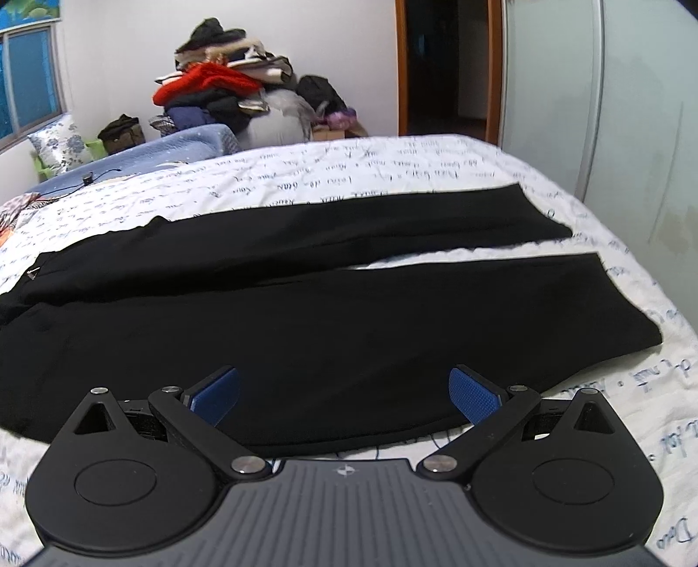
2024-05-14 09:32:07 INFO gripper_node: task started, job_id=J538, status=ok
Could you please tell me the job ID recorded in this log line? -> The job ID recorded in the log line is J538.
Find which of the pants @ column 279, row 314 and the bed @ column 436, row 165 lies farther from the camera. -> the bed
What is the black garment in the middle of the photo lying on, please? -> On a bed with white patterned bedding
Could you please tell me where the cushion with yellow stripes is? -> The cushion by the window at the left is white with a blue floral pattern, not yellow stripes.
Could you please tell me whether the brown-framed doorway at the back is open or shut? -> Open
